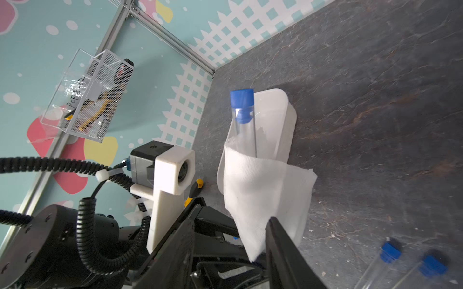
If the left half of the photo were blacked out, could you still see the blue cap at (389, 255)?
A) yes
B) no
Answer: A
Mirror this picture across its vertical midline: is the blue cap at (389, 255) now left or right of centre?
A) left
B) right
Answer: A
